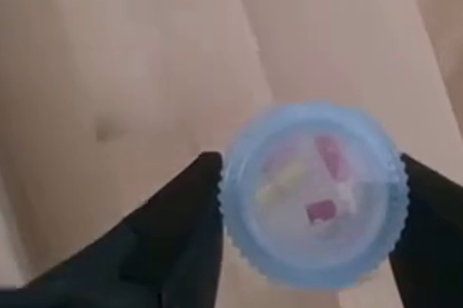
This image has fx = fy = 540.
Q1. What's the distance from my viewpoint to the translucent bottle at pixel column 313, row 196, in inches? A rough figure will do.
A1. Approx. 4 inches.

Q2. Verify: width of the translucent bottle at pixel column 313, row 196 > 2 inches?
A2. No.

